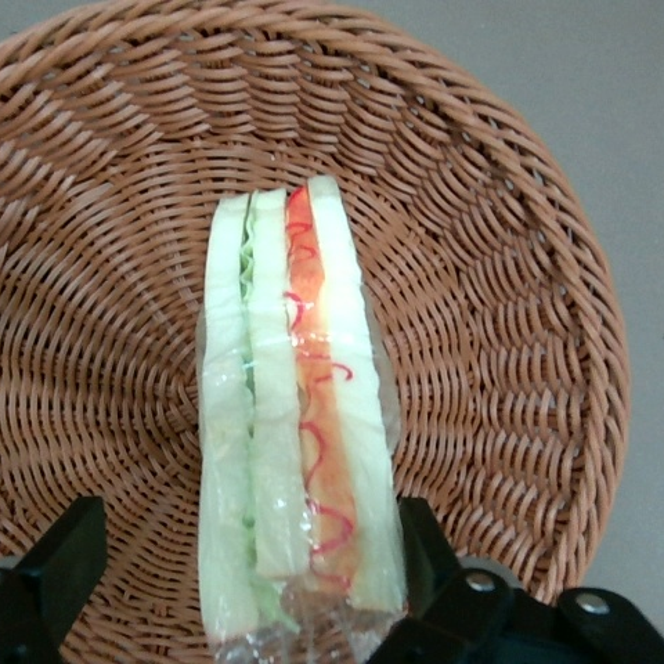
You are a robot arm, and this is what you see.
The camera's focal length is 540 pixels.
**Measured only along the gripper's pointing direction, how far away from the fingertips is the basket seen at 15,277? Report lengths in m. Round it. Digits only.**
0.08

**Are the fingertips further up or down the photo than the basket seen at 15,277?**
Down

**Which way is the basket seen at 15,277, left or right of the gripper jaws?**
left

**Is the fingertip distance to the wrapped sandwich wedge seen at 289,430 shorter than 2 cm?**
Nope

